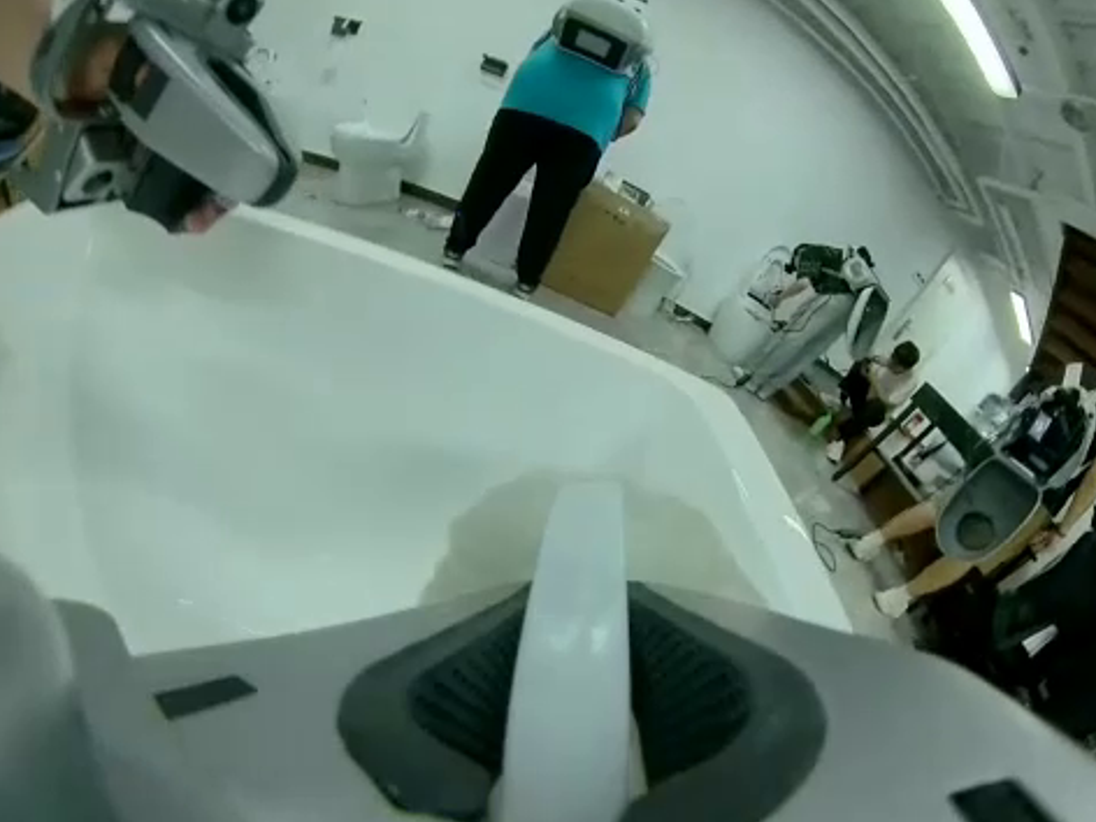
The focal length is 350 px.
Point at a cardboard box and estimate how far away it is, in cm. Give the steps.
Location: (604, 249)
Edges: (580, 302), (631, 200)
Apparent size = sqrt((631 - 580)**2 + (302 - 200)**2) = 114 px
Real size ~ 61.9 cm
Distance = focal length * real size / apparent size = 350 * 61.9 / 114 = 190.0 cm
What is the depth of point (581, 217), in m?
1.661
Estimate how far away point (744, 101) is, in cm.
182.9
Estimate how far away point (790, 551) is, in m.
0.216
